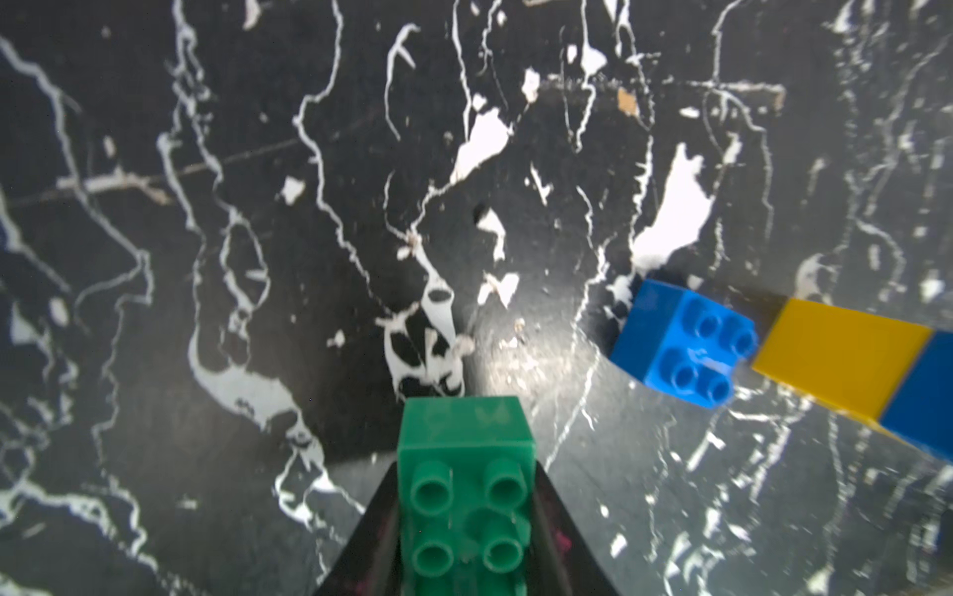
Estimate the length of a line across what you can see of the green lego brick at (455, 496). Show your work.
Actual size ≈ 3.0 cm
Edges: (398, 496), (530, 496)
Size in pixels = 530 - 398 = 132 px
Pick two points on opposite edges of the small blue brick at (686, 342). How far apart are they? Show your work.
Actual size ≈ 3.1 cm
Edges: (663, 392), (707, 299)
Size in pixels = √((707 - 663)² + (392 - 299)²) = 103 px
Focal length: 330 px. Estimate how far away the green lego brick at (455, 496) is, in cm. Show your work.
Distance = focal length · actual size / size in pixels = 330 · 3.0 / 132 = 7.5 cm
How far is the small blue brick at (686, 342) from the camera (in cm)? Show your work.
Distance = focal length · actual size / size in pixels = 330 · 3.1 / 103 = 9.9 cm
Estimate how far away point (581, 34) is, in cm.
9.8
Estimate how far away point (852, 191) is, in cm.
13.1
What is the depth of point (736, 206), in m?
0.121
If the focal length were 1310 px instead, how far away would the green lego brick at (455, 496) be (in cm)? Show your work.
Distance = focal length · actual size / size in pixels = 1310 · 3.0 / 132 = 29.8 cm
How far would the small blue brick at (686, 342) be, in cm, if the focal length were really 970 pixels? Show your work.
Distance = focal length · actual size / size in pixels = 970 · 3.1 / 103 = 29.2 cm
